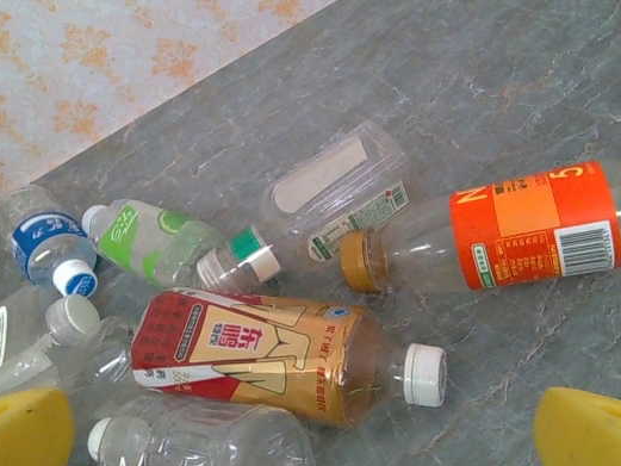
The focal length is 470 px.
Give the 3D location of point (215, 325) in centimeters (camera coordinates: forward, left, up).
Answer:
(26.8, 5.5, -5.4)

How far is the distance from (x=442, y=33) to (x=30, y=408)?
44.9 cm

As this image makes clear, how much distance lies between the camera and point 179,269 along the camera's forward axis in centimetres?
32.3

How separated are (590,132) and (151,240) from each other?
1.042 feet

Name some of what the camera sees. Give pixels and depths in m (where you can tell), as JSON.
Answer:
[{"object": "orange-label bottle", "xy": [523, 233], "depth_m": 0.238}, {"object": "clear bottle", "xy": [203, 459]}, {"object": "red-and-gold bottle", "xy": [262, 352], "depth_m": 0.247}]

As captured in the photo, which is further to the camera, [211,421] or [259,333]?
[259,333]

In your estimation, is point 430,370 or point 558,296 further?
point 558,296

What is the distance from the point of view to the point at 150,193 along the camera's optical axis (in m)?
0.475

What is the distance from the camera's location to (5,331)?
36.4 centimetres

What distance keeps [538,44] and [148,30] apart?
393 mm

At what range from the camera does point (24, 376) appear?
334 mm

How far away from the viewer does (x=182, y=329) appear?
0.275 metres

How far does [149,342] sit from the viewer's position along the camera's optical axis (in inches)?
10.96

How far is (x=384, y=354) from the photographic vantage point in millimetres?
245

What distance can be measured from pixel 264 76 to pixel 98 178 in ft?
0.729

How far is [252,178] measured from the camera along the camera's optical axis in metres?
0.427

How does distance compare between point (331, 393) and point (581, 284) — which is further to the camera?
point (581, 284)

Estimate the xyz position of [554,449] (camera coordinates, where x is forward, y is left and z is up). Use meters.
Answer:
(0.088, -0.046, -0.041)
